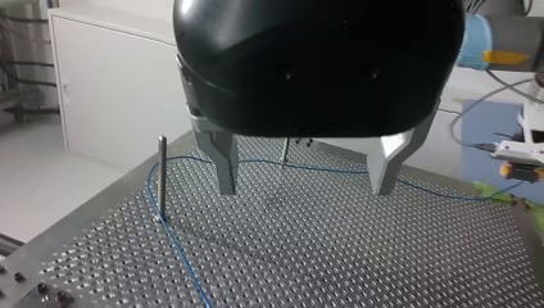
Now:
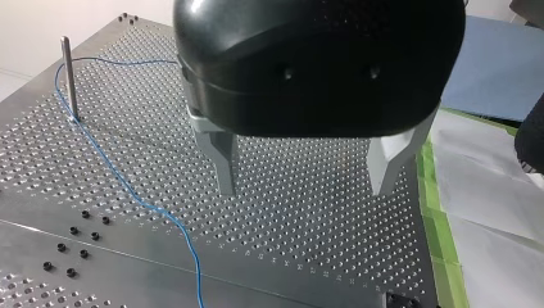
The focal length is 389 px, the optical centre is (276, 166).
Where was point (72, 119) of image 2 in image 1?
[158, 219]
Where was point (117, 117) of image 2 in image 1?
[203, 217]
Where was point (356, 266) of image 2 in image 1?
out of view
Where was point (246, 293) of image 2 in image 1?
out of view
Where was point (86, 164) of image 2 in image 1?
[167, 272]
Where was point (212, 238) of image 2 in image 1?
out of view
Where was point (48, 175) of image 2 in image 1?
[126, 283]
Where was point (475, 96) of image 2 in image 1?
out of view
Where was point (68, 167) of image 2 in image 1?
[148, 274]
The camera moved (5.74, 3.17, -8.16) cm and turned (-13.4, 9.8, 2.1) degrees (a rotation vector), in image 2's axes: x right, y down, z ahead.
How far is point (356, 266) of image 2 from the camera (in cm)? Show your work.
In image 1: out of view, so can't triangulate
Depth by eye ≈ 60.0 cm
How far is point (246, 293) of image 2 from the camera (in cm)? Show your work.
In image 1: out of view, so can't triangulate
Depth by eye ≈ 52.5 cm
